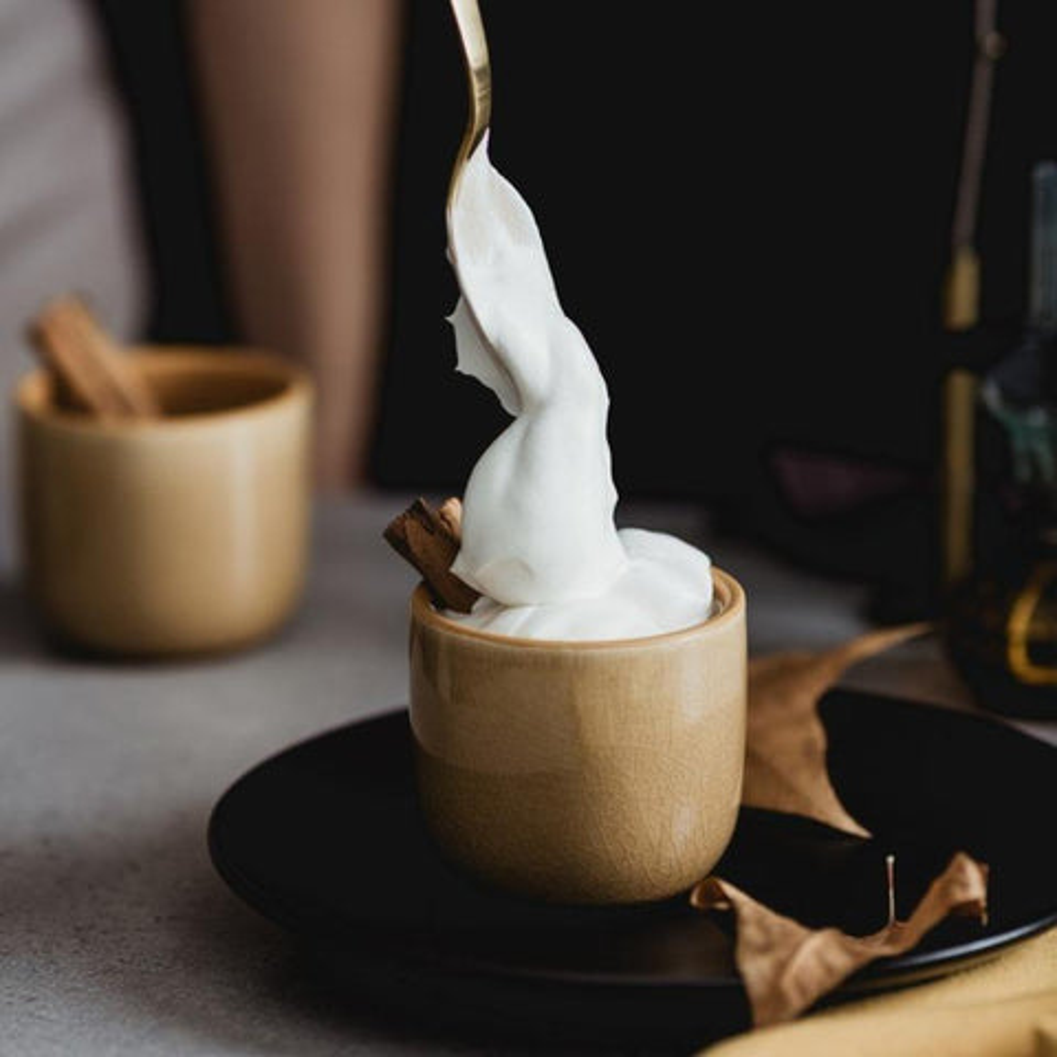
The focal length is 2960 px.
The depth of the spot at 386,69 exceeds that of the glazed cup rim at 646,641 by 46.4 cm.
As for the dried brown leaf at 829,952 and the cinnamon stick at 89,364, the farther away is the cinnamon stick.
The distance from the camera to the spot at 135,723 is 87.2 cm.
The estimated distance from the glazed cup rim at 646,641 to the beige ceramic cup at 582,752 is 2.8 cm.
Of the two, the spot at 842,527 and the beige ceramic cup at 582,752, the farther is the spot at 842,527.
